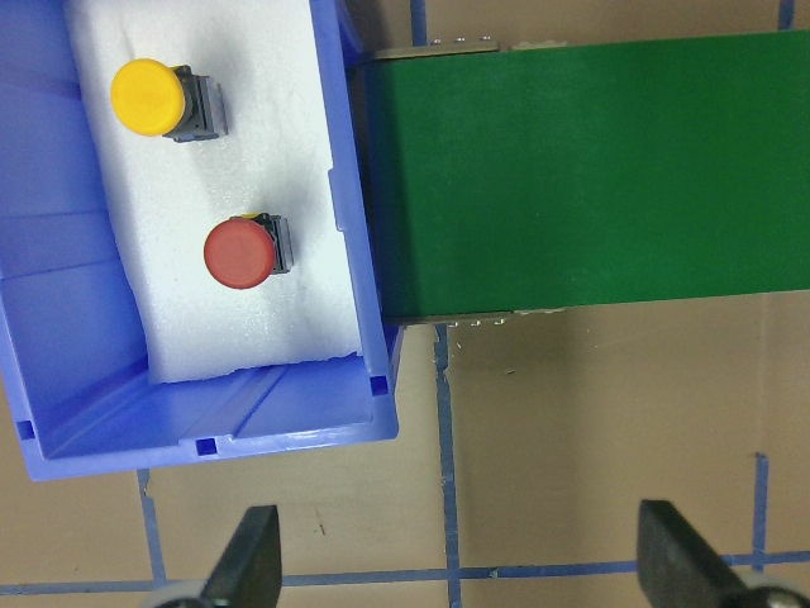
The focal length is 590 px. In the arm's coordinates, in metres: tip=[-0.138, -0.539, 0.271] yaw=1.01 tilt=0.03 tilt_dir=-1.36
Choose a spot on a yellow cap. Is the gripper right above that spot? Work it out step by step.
Yellow cap: pixel (147, 98)
Spot straight below the gripper: (436, 334)
Gap right in the image ~ -0.148 m
Gap up in the image ~ 0.147 m
Image right, in the arm's axes = (cos(yaw), sin(yaw)) = (cos(1.01), sin(1.01)) = (0.532, 0.847)
Image up, in the arm's axes = (-sin(yaw), cos(yaw)) = (-0.847, 0.532)
Move = gap right * image right + gap up * image up = -0.148 * (0.532, 0.847) + 0.147 * (-0.847, 0.532) = (-0.203, -0.047) m
Goal = tip + move = (-0.138, -0.539) + (-0.203, -0.047) = (-0.341, -0.586) m
Distance to move = sqrt((-0.203)**2 + (-0.047)**2) = 0.208 m
Lined up (within 0.02 m)? 0.208 >= 0.02, so no
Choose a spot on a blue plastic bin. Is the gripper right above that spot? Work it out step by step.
Blue plastic bin: pixel (89, 414)
Spot straight below the gripper: (436, 334)
Gap right in the image ~ -0.208 m
Gap up in the image ~ -0.028 m
Image right, in the arm's axes = (cos(yaw), sin(yaw)) = (cos(1.01), sin(1.01)) = (0.532, 0.847)
Image up, in the arm's axes = (-sin(yaw), cos(yaw)) = (-0.847, 0.532)
Move = gap right * image right + gap up * image up = -0.208 * (0.532, 0.847) + (-0.028) * (-0.847, 0.532) = (-0.087, -0.191) m
Goal = tip + move = (-0.138, -0.539) + (-0.087, -0.191) = (-0.225, -0.730) m
Distance to move = sqrt((-0.087)**2 + (-0.191)**2) = 0.210 m
Lined up (within 0.02 m)? 0.210 >= 0.02, so no
